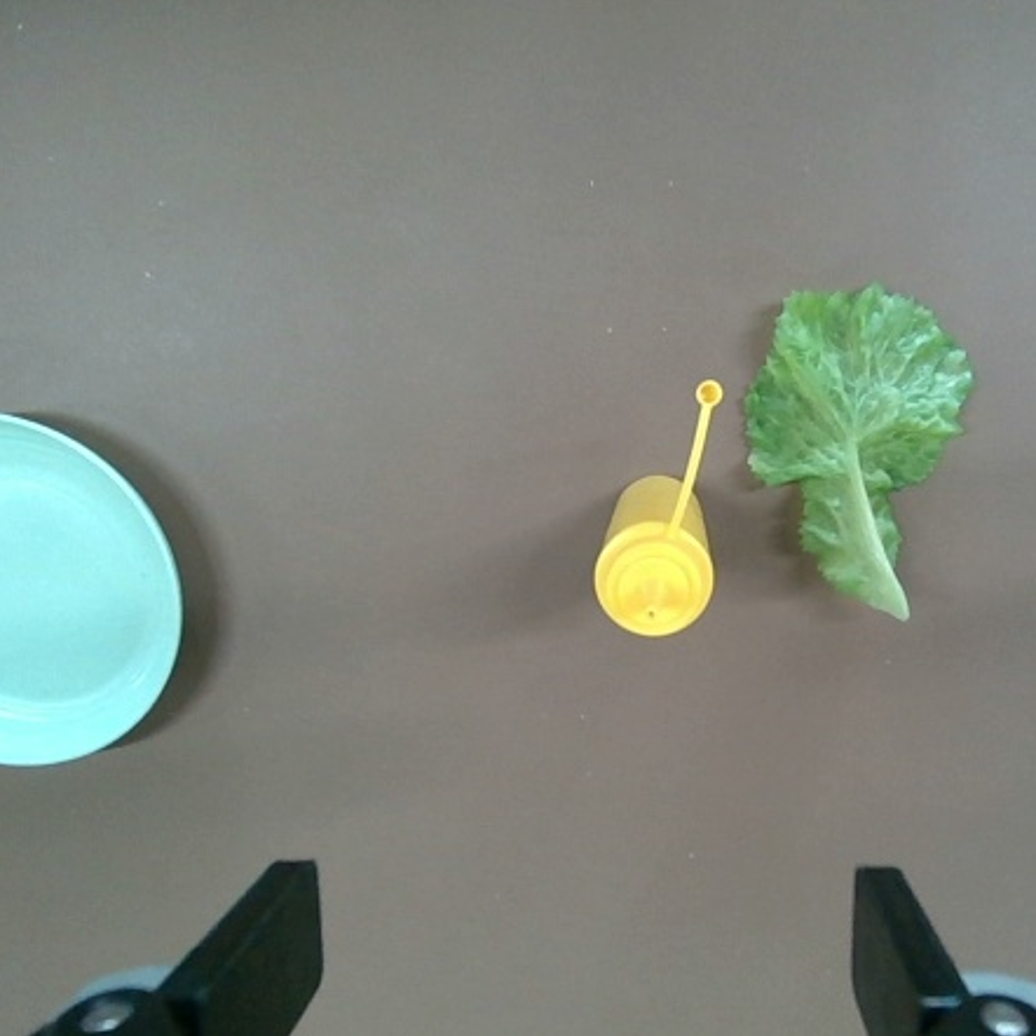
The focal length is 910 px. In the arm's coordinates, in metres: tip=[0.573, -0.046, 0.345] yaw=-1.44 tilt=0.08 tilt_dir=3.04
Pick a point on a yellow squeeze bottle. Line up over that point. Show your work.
Yellow squeeze bottle: at (657, 559)
Spot straight below the gripper: (631, 615)
Offset right in the image: about 0.010 m
Offset up in the image: about 0.023 m
Image right, in the arm's axes = (cos(yaw), sin(yaw)) = (cos(-1.44), sin(-1.44)) = (0.130, -0.991)
Image up, in the arm's axes = (-sin(yaw), cos(yaw)) = (0.991, 0.130)
Move = offset right * image right + offset up * image up = 0.010 * (0.130, -0.991) + 0.023 * (0.991, 0.130) = (0.024, -0.007) m
Target = tip + move = (0.573, -0.046) + (0.024, -0.007) = (0.597, -0.053) m
Length of the move = sqrt(0.024^2 + (-0.007)^2) = 0.025 m
Lined up already (within 0.02 m)? 0.025 >= 0.02, so no
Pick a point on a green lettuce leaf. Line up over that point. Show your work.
Green lettuce leaf: at (861, 390)
Spot straight below the gripper: (631, 615)
Offset right in the image: about 0.115 m
Offset up in the image: about 0.085 m
Image right, in the arm's axes = (cos(yaw), sin(yaw)) = (cos(-1.44), sin(-1.44)) = (0.130, -0.991)
Image up, in the arm's axes = (-sin(yaw), cos(yaw)) = (0.991, 0.130)
Move = offset right * image right + offset up * image up = 0.115 * (0.130, -0.991) + 0.085 * (0.991, 0.130) = (0.099, -0.103) m
Target = tip + move = (0.573, -0.046) + (0.099, -0.103) = (0.672, -0.149) m
Length of the move = sqrt(0.099^2 + (-0.103)^2) = 0.143 m
Lined up already (within 0.02 m)? 0.143 >= 0.02, so no
